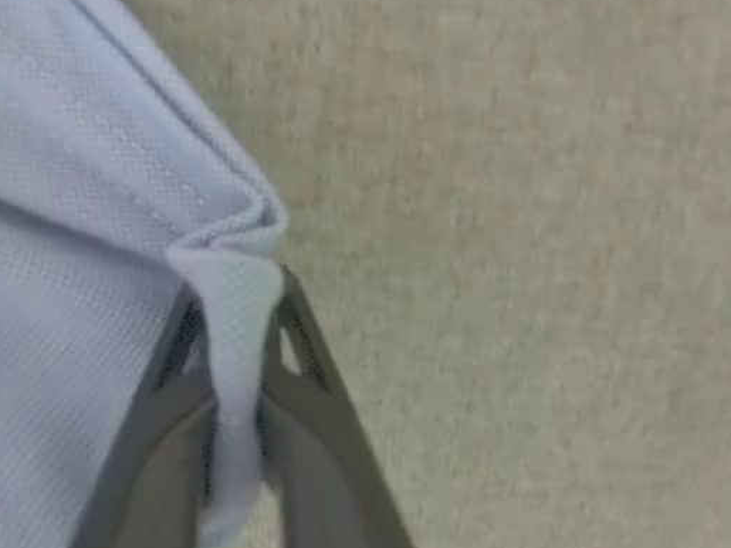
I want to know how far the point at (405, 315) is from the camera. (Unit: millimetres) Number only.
132
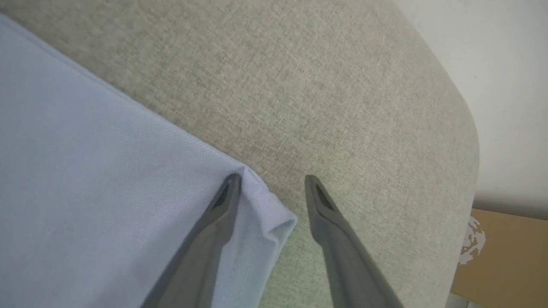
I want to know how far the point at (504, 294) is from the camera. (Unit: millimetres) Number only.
476
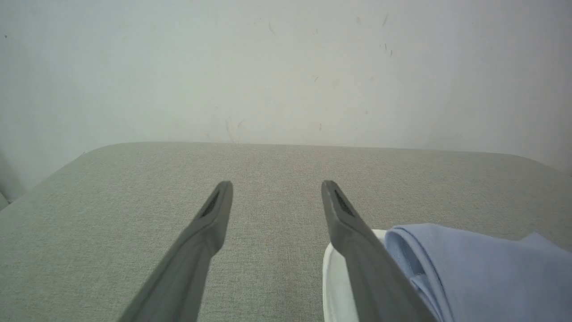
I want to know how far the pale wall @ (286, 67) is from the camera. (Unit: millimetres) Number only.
565
